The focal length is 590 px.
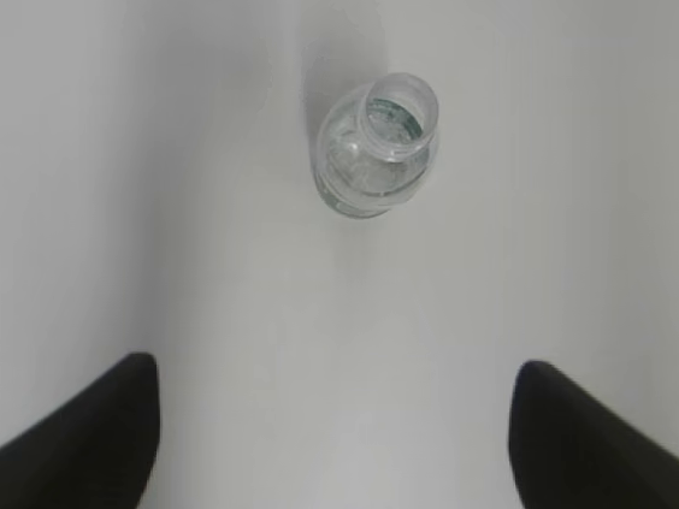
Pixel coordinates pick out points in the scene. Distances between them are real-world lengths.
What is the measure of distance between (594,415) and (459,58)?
350 mm

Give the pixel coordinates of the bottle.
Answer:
[375,147]

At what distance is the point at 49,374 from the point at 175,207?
5.18 inches

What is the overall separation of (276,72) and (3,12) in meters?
0.187

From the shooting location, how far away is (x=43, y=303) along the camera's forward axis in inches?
15.05

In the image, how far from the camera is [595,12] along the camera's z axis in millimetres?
411

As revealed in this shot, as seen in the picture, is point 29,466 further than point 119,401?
No

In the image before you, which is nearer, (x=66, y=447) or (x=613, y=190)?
(x=66, y=447)

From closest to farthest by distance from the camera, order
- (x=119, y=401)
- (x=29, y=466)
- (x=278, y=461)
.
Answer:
(x=29, y=466) → (x=119, y=401) → (x=278, y=461)

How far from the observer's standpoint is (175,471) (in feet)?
1.250

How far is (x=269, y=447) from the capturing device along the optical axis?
0.385m

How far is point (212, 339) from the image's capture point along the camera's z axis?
38.7 cm

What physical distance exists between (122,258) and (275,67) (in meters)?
0.163

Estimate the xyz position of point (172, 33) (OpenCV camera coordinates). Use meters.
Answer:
(-0.113, -0.150, 0.396)

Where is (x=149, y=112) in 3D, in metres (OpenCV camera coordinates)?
(-0.127, -0.095, 0.393)

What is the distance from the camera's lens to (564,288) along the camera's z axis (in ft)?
1.314

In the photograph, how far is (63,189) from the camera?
1.270 ft

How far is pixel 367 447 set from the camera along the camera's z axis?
0.388 m
